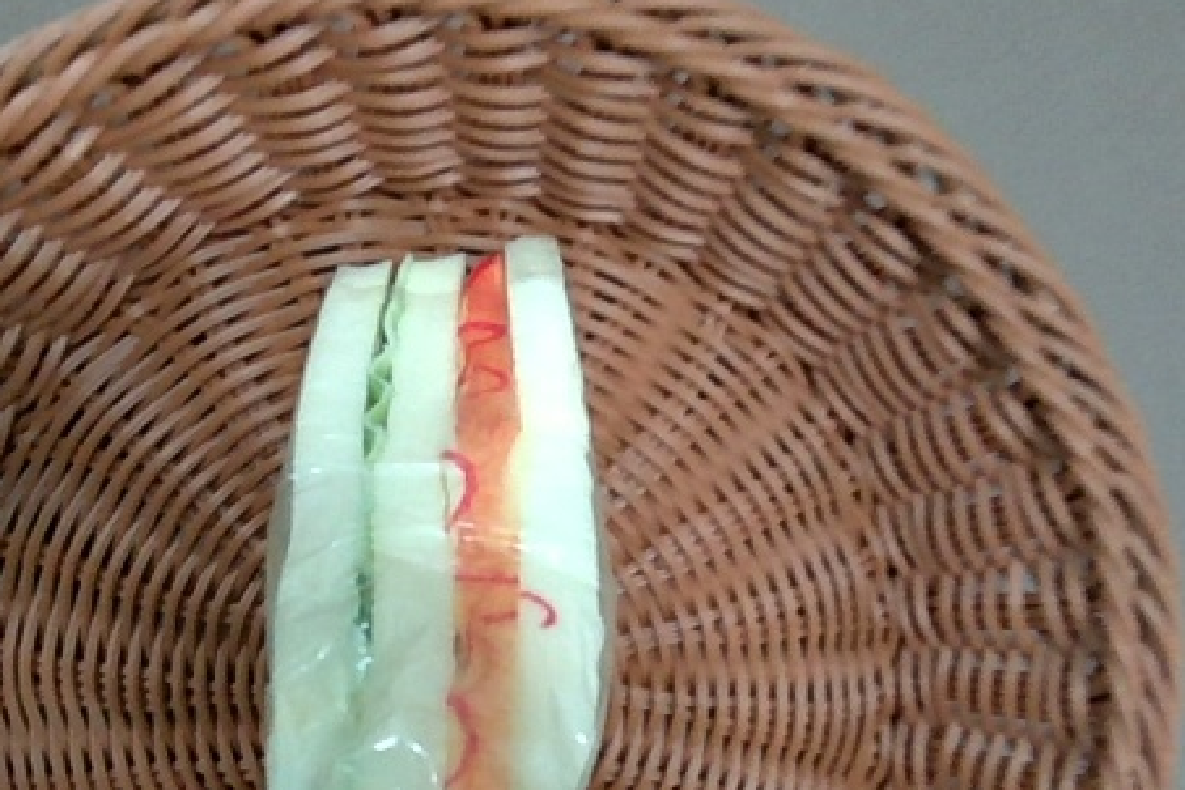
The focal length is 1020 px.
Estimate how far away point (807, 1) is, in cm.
23.5
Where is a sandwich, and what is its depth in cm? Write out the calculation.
Location: (440, 678)
Endpoints: (271, 676), (608, 685)
Size in the image = √((608 - 271)² + (685 - 676)²) = 337 px
Actual size ≈ 4.8 cm
Depth = focal length × actual size / size in the image = 1020 × 4.8 / 337 = 14.5 cm
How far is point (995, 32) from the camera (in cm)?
23.8
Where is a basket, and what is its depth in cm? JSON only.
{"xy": [893, 524], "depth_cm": 23.5}
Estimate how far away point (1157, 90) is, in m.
0.24
